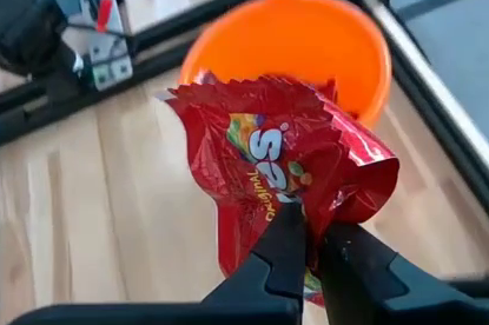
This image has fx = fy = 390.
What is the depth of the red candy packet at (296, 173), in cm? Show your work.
True size: about 4.8 cm
Edge pixels: (266, 77), (318, 243)
Size in the image = sqrt((318 - 266)^2 + (243 - 77)^2) = 174 px
Depth = focal length * true size / size in the image = 390 * 4.8 / 174 = 10.8 cm
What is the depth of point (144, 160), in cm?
44.8
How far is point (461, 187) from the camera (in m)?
0.366
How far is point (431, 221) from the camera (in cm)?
35.8
